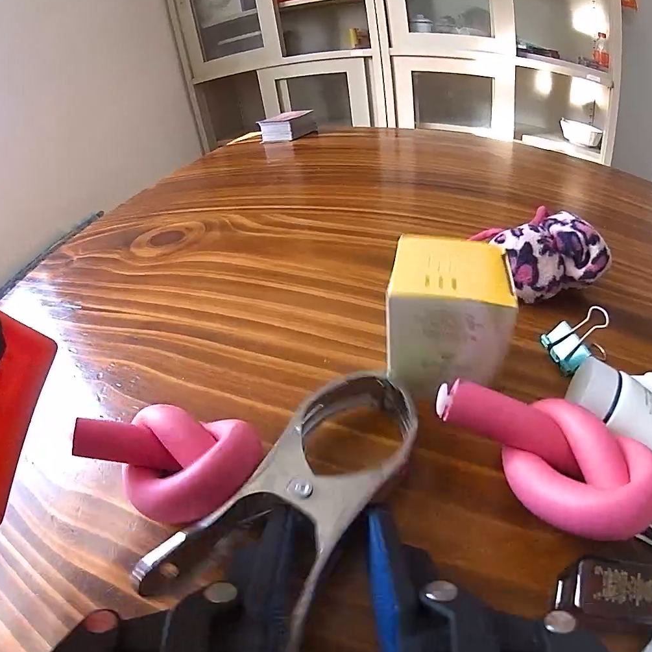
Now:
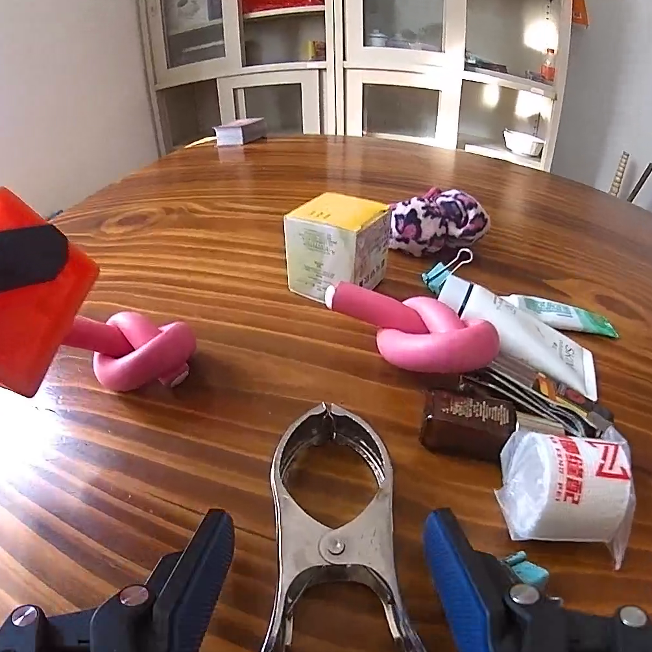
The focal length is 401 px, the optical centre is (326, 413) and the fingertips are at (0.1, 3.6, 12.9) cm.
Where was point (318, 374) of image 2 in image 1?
[424, 510]
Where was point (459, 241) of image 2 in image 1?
[578, 284]
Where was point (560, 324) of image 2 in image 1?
out of view
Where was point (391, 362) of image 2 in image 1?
[528, 508]
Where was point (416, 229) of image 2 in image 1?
[532, 271]
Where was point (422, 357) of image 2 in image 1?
[575, 516]
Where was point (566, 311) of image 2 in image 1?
out of view
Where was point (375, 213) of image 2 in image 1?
[499, 262]
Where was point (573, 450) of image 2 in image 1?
out of view
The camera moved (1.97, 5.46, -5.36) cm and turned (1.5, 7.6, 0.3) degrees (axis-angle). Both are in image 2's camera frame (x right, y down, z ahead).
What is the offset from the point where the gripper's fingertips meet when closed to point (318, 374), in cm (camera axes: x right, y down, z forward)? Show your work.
In image 1: (424, 510)
Lens distortion: small
With the camera's turn undone = (424, 510) rotated by (-1.5, -7.6, -0.3) degrees = (370, 518)
Shift in y = 518 − 374 = 144 px
Pixels from centre = 518 − 413 = 105 px
Depth = (focal length × move down − pixels from centre × move ahead) ÷ shift = (401 × 5.46 − 105 × (-5.36)) ÷ 144 = (2189.46 − (-562.8)) ÷ 144 = 2752.26 ÷ 144 = 19.1 cm
Right of the camera = (x − centre x) × depth ÷ focal length = (318 − 326) × 19.1 ÷ 401 = -0.4 cm
Down from the camera = (y − centre y) × depth ÷ focal length = (374 − 413) × 19.1 ÷ 401 = -1.9 cm
From the fingertips = (right, down, depth) − fingertips = (-0.4, -1.9, 19.1) − (0.1, 3.6, 12.9) = (-0.5, -5.5, 6.2) cm
Is that point where the fingertips would close? no
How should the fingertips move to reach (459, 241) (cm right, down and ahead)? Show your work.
In image 1: (578, 284)
Lens distortion: large, but it has little effect on this depth
With the camera's turn undone = (578, 284) rotated by (-1.5, -7.6, -0.3) degrees = (507, 303)
Shift in y = 303 − 241 = 62 px
Pixels from centre = 303 − 413 = -110 px
Depth = (focal length × move down − pixels from centre × move ahead) ÷ shift = (401 × 5.46 − (-110) × (-5.36)) ÷ 62 = (2189.46 − 589.6) ÷ 62 = 1599.86 ÷ 62 = 25.8 cm
Right of the camera ≈ 9.6 cm
Down from the camera ≈ -12.4 cm
From the fingertips = (right, down, depth) − fingertips = (9.6, -12.4, 25.8) − (0.1, 3.6, 12.9) = (9.5, -16.0, 12.9) cm
Is that point where the fingertips would close? no
